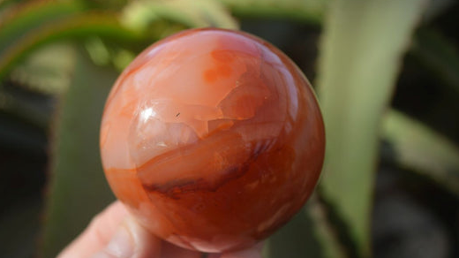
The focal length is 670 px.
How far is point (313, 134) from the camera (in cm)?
19.9
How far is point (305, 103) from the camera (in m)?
0.200
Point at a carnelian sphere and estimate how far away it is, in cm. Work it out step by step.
Pixel: (213, 140)
Endpoints: (109, 97), (315, 180)
Size in pixels = √((315 − 109)² + (180 − 97)²) = 222 px
Actual size ≈ 6.5 cm
Distance = focal length × actual size / size in pixels = 670 × 6.5 / 222 = 19.6 cm
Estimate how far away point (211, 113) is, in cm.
19.0
